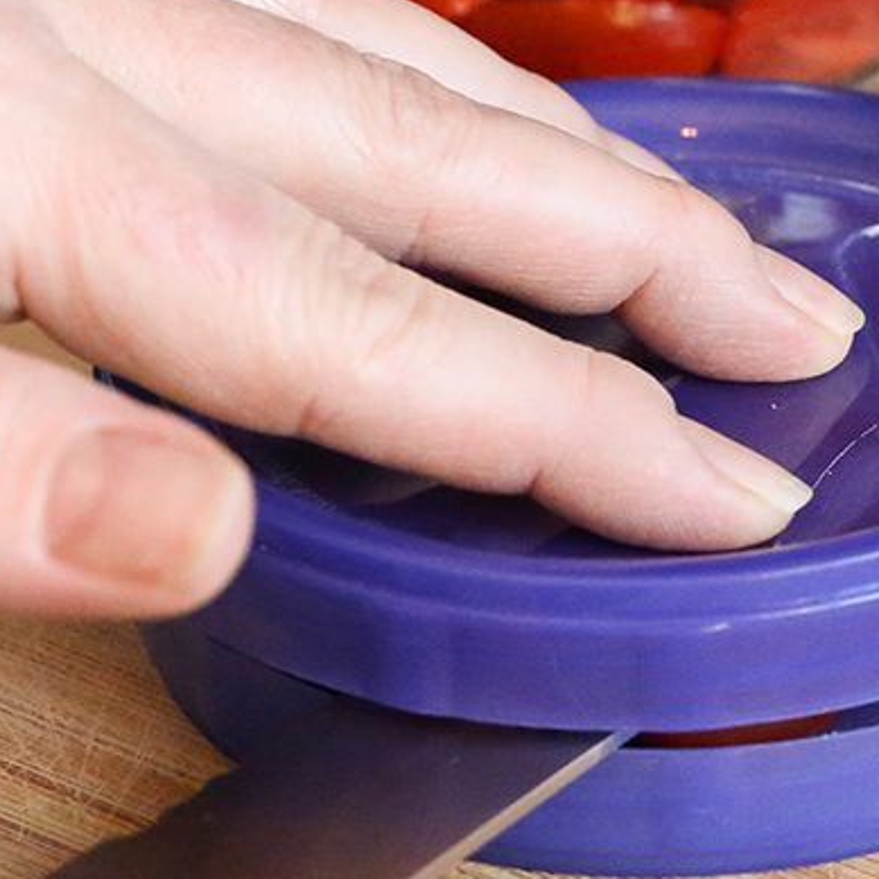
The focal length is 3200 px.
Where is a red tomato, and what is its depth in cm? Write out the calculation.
Position in the image: (599, 35)
Opposite edges: (464, 23), (719, 41)
Span in pixels = √((719 - 464)² + (41 - 23)²) = 256 px
Actual span ≈ 3.5 cm
Distance from the camera = focal length × actual span / span in pixels = 3200 × 3.5 / 256 = 43.8 cm
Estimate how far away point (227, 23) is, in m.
0.336
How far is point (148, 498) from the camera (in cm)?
26.5
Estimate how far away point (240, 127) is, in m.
0.330
